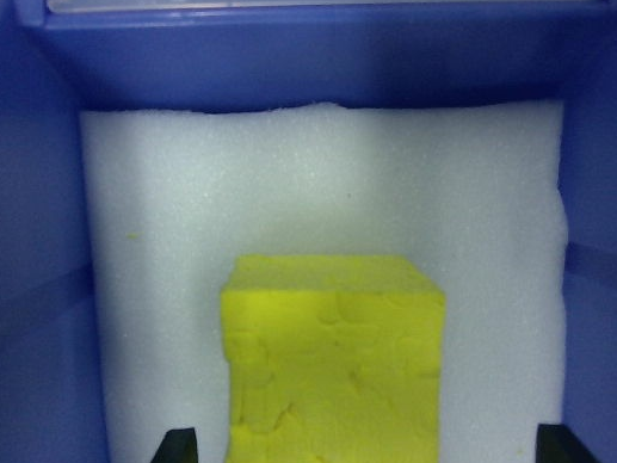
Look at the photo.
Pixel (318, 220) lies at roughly 0.192 m from the camera.
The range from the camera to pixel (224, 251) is 0.190 m.
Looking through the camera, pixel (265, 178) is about 0.191 m away.
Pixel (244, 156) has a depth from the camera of 0.190 m.
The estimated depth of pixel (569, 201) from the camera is 0.193 m.
